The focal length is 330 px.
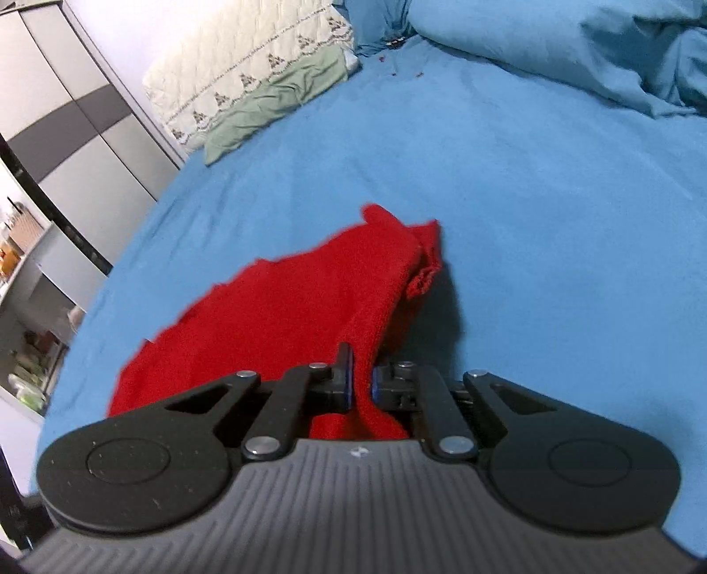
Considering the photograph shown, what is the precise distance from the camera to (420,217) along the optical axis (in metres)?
0.283

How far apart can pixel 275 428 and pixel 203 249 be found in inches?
20.49

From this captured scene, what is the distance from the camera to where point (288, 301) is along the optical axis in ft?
0.788

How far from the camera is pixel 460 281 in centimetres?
22.0

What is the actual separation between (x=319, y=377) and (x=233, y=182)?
2.288ft

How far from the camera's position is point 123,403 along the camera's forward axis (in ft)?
0.835

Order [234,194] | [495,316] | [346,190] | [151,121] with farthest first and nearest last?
[151,121] → [234,194] → [346,190] → [495,316]

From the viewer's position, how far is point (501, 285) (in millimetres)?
200

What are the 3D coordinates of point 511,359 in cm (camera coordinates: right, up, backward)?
(8.5, -4.5, -16.6)

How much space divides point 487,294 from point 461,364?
0.050m

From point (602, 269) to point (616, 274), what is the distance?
0.42 inches

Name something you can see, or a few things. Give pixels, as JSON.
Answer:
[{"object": "grey wardrobe", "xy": [67, 146]}, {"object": "red garment", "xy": [287, 309]}]

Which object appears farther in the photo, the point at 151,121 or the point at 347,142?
the point at 151,121

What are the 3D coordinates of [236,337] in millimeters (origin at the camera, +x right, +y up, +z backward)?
(-96, -46, -243)

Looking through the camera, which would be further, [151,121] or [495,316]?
[151,121]

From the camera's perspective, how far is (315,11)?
1.013 meters

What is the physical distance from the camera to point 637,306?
0.450 feet

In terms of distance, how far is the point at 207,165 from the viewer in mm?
1018
